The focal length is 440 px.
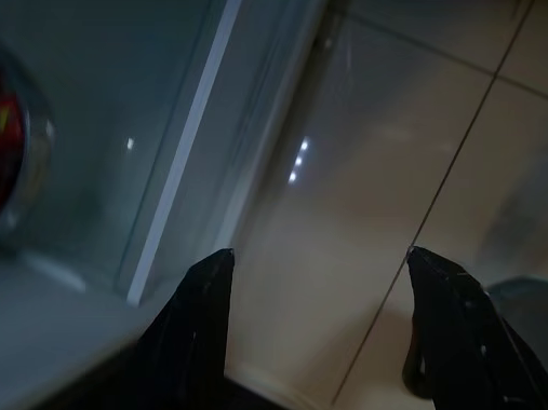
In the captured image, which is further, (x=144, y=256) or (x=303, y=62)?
(x=303, y=62)

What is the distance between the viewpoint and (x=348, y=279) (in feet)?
2.252

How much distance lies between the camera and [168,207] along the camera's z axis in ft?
1.297

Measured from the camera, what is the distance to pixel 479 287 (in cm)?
8.3

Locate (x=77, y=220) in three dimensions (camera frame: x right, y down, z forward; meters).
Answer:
(-0.189, 0.015, 0.435)

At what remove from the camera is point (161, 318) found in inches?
3.17

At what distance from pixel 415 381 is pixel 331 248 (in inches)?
9.35

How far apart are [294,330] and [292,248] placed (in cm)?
13.6

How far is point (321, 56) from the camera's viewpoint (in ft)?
2.233

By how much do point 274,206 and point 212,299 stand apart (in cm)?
61.8

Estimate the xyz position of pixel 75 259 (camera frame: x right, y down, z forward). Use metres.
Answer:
(-0.189, 0.052, 0.429)

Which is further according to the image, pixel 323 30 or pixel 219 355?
pixel 323 30

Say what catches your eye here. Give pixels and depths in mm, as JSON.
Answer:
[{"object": "beige tiled floor", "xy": [400, 178], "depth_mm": 663}]

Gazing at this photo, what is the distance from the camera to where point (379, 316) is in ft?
2.225

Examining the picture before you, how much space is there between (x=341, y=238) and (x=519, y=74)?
1.155ft

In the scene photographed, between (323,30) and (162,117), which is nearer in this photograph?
(162,117)

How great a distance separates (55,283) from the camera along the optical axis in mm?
403

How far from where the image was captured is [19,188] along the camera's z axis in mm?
363
